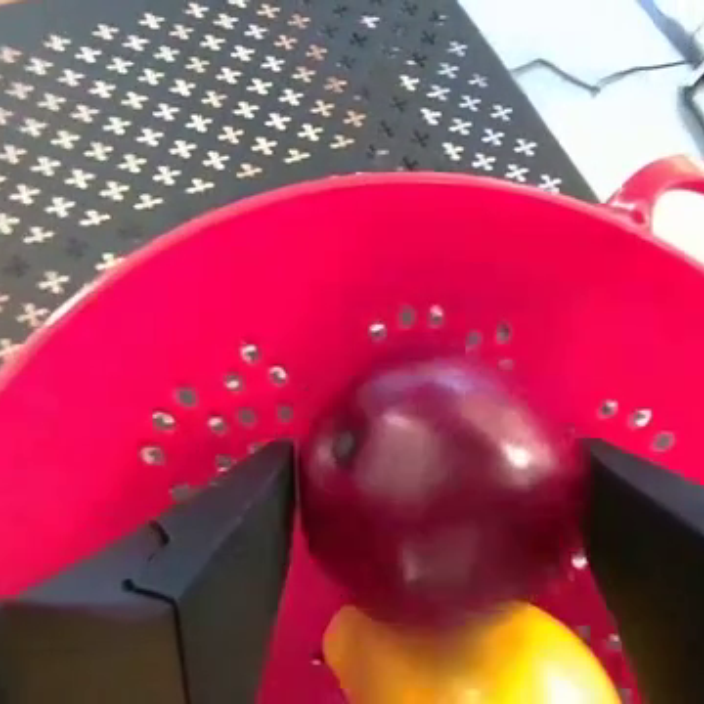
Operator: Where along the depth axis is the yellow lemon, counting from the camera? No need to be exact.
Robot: 4 inches
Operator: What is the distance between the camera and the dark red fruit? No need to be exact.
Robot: 4 inches
